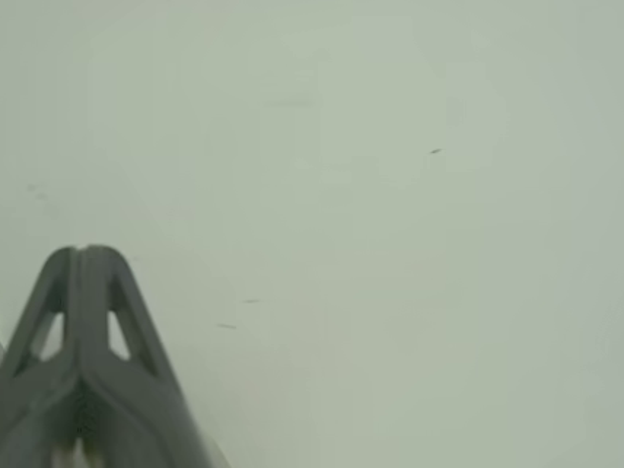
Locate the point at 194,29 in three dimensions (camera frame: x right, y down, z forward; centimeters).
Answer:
(-9.9, -18.0, 62.1)

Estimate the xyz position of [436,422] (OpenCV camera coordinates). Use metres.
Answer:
(0.149, 0.234, 0.959)

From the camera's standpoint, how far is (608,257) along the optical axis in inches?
32.81

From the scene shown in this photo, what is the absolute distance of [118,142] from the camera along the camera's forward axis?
0.671m

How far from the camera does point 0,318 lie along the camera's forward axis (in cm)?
76.9

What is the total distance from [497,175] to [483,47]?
13.4cm

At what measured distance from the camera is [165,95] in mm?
651

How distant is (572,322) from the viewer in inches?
34.74

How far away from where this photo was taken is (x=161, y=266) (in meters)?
0.766

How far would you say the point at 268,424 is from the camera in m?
0.935

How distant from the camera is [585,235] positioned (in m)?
0.813

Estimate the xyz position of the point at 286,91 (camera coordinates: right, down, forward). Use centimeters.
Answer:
(-2.3, -13.1, 67.1)

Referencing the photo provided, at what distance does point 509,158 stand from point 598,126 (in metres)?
0.076

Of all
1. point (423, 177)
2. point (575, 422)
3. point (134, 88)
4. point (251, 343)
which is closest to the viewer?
point (134, 88)

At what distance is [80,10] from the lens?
59.2 cm

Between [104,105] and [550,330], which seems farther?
[550,330]

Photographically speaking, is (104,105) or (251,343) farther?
(251,343)

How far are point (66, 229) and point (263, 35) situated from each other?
0.916 ft

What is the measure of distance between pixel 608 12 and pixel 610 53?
37 mm

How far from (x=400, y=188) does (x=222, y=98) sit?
0.664ft

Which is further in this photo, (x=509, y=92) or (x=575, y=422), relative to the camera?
(x=575, y=422)

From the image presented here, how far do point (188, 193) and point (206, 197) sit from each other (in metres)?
0.019

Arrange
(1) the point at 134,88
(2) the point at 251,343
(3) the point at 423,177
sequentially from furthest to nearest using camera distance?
(2) the point at 251,343, (3) the point at 423,177, (1) the point at 134,88
